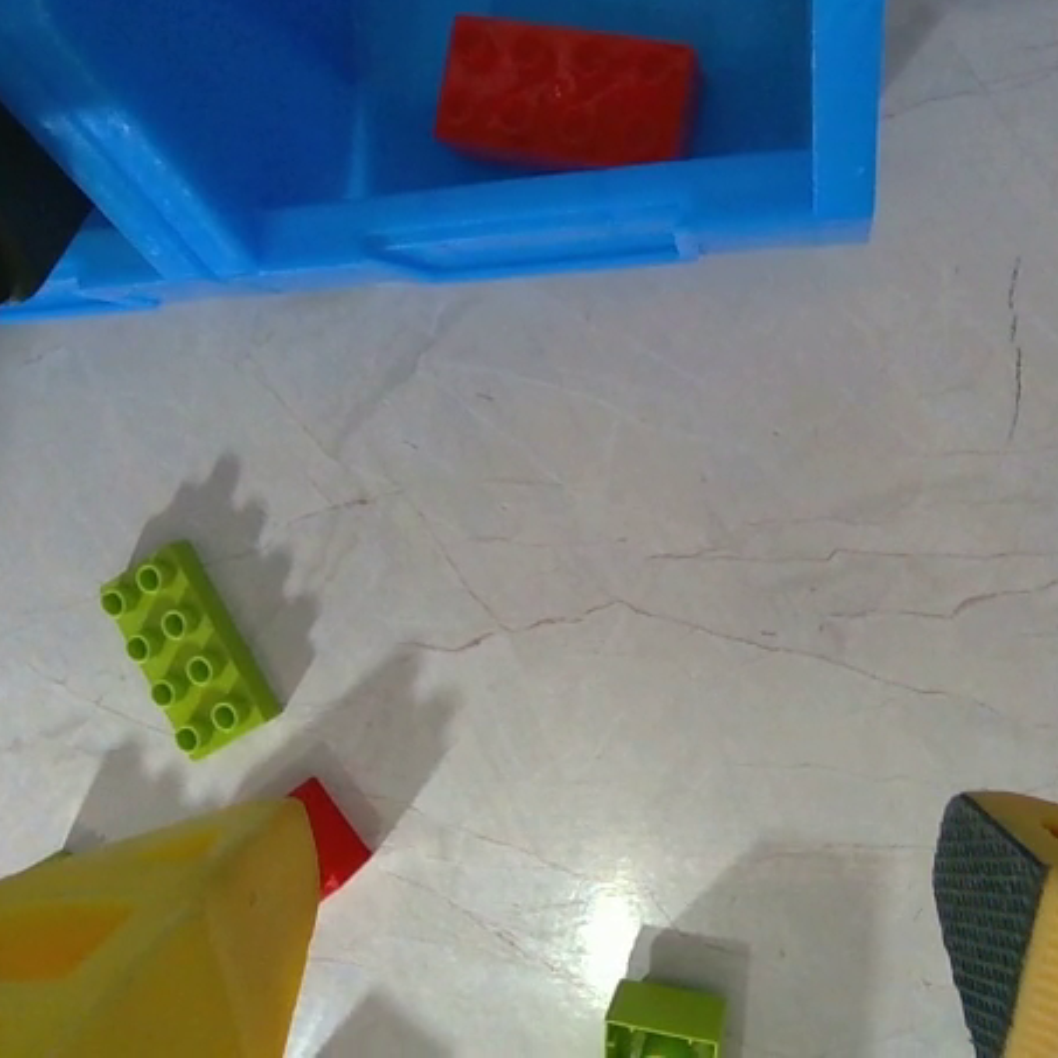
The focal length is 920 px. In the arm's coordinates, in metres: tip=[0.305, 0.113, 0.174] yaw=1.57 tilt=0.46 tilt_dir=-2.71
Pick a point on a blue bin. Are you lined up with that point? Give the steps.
Blue bin: pixel (232, 89)
Going straight down, the gripper lands at: (746, 601)
Gap right in the picture: about -0.109 m
Gap up in the picture: about 0.124 m
Picture right, in the arm's axes = (cos(yaw), sin(yaw)) = (cos(1.57), sin(1.57)) = (0.001, 1.000)
Picture up, in the arm's axes = (-sin(yaw), cos(yaw)) = (-1.000, 0.001)
Move = gap right * picture right + gap up * picture up = -0.109 * (0.001, 1.000) + 0.124 * (-1.000, 0.001) = (-0.124, -0.109) m
Target = tip + move = (0.305, 0.113) + (-0.124, -0.109) = (0.181, 0.004) m
Length of the move = sqrt((-0.124)^2 + (-0.109)^2) = 0.165 m
Lined up (within 0.02 m)? 0.165 >= 0.02, so no
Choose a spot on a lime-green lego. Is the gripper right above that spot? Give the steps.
Lime-green lego: pixel (206, 683)
Going straight down, the gripper lands at: (746, 601)
Gap right in the picture: about -0.162 m
Gap up in the picture: about -0.026 m
Picture right, in the arm's axes = (cos(yaw), sin(yaw)) = (cos(1.57), sin(1.57)) = (0.001, 1.000)
Picture up, in the arm's axes = (-sin(yaw), cos(yaw)) = (-1.000, 0.001)
Move = gap right * picture right + gap up * picture up = -0.162 * (0.001, 1.000) + (-0.026) * (-1.000, 0.001) = (0.026, -0.162) m
Target = tip + move = (0.305, 0.113) + (0.026, -0.162) = (0.331, -0.049) m
Length of the move = sqrt(0.026^2 + (-0.162)^2) = 0.164 m
Lined up (within 0.02 m)? 0.164 >= 0.02, so no
